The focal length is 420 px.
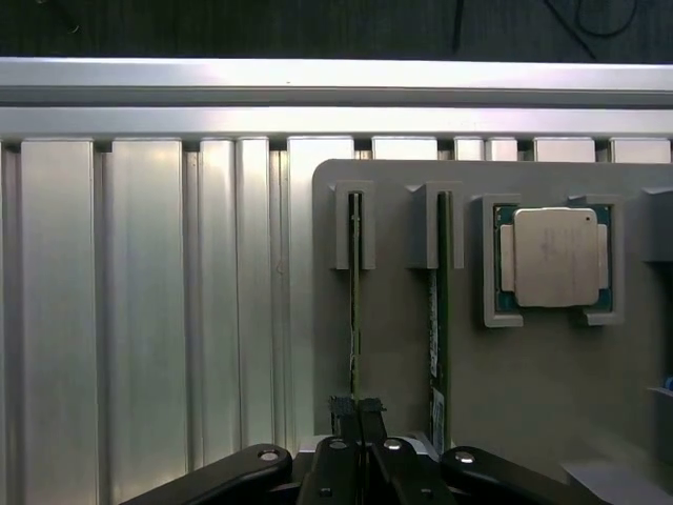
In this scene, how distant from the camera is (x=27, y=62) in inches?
7.27

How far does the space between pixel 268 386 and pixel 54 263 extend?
11.1 centimetres

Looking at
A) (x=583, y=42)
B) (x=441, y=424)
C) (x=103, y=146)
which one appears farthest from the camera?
(x=583, y=42)

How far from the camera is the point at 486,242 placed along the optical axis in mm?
180

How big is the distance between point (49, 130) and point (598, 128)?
10.24 inches

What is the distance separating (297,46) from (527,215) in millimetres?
1012

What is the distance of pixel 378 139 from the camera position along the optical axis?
19.5cm

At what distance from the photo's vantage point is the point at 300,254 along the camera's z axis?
0.625 feet

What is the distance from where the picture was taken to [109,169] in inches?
7.45

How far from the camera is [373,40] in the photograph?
1.049 m

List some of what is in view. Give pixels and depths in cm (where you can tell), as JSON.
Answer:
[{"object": "ram", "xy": [354, 305]}, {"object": "grey holder tray", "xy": [527, 399], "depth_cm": 18.9}]

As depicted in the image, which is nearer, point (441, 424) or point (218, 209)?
point (441, 424)

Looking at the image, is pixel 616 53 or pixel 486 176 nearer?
pixel 486 176

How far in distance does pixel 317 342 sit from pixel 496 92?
0.148 m

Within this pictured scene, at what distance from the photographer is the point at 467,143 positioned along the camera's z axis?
199 mm

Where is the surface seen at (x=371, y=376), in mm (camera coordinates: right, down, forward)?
(16, 53, 184)

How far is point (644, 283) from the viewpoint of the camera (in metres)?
0.194

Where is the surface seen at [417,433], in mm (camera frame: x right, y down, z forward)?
(37, 79, 184)
